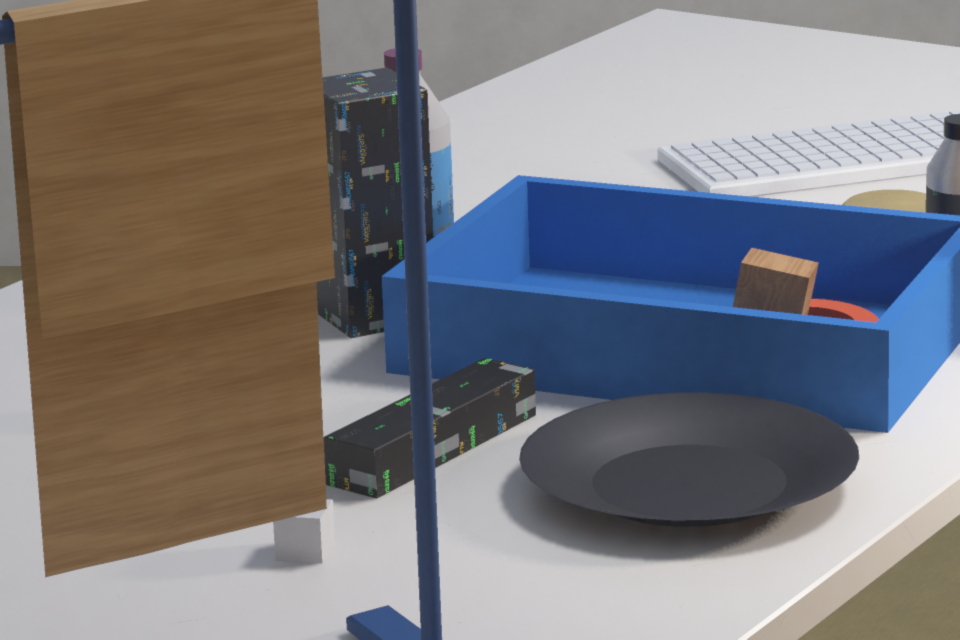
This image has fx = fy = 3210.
| the cube @ column 775, row 283 depth (from camera) | 2.3 meters. |
| which farther the keyboard @ column 809, row 156 or the box @ column 458, row 421 | The keyboard. |
| straight-line distance the block @ column 305, row 536 to the box @ column 458, row 421 | 0.2 meters. |
| camera depth of the block @ column 305, row 536 | 2.0 meters. |
| sensor-to-spot at column 40, row 387 distance | 1.7 meters. |
| distance between the cube @ column 775, row 283 and the keyboard @ column 809, row 156 | 0.5 meters. |
